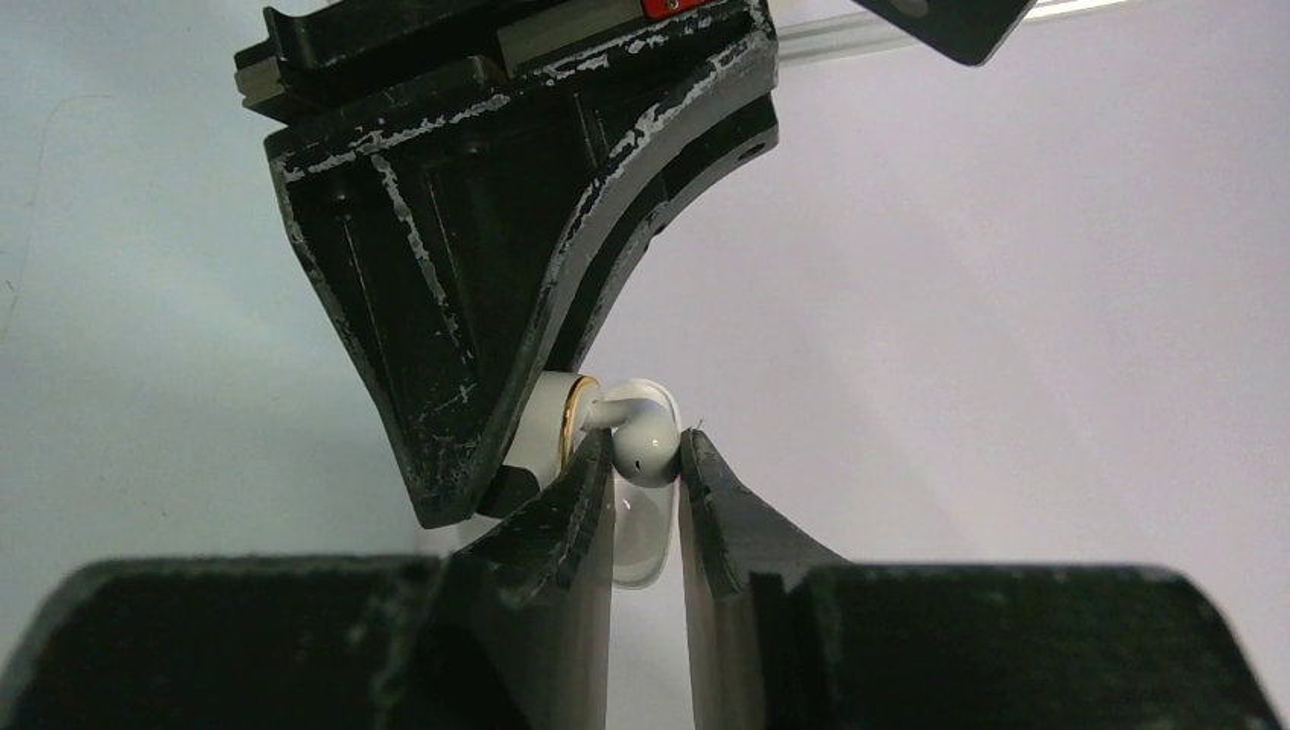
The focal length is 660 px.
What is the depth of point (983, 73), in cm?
68.4
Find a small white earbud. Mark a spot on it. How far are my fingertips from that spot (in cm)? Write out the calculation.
Where the fingertips would meet: pixel (648, 443), depth ≈ 14.9 cm
Small white earbud: pixel (647, 437), depth ≈ 13.6 cm
Forward = object depth - fingertip depth = 13.6 - 14.9 = -1.3 cm
Right of the fingertips ≈ 0.0 cm
Down from the fingertips ≈ -0.3 cm
Straight-line distance = sqrt(forward^2 + right^2 + down^2) = sqrt((-1.3)^2 + 0.0^2 + (-0.3)^2) = 1.3 cm
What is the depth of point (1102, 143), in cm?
63.3
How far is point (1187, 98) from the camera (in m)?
0.625
